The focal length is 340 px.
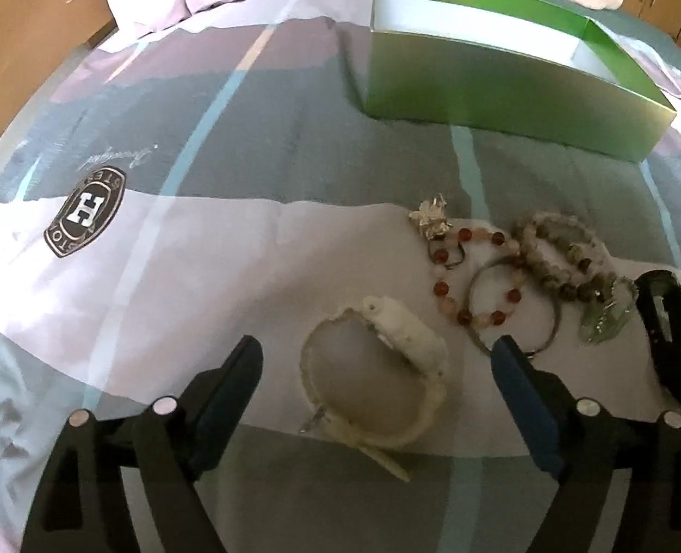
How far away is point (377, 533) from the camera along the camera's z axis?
11.7 cm

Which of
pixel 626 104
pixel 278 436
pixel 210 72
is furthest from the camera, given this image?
pixel 210 72

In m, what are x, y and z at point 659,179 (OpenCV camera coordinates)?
(0.312, -0.089, 0.205)

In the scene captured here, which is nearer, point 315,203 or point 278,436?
point 278,436

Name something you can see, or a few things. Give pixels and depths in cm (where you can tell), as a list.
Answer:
- cream-white bracelet-style watch [381,371]
- patchwork bedspread [157,258]: 17.8 cm
- small gold flower brooch [432,216]: 18.0 cm

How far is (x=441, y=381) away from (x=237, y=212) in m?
0.146

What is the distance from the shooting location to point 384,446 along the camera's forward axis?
0.136 meters

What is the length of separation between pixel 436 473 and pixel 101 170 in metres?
0.305

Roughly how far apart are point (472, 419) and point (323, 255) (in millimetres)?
112

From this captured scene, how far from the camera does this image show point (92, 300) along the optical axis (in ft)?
0.542

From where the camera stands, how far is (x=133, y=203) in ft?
0.644

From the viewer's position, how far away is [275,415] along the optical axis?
142 mm

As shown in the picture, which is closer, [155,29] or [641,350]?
[641,350]

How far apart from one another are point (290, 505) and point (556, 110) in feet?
0.973

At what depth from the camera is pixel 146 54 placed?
30.2cm

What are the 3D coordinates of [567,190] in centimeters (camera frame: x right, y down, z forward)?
(16.3, -6.0, 19.5)

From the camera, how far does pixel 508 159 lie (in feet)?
0.679

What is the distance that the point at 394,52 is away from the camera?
0.564 feet
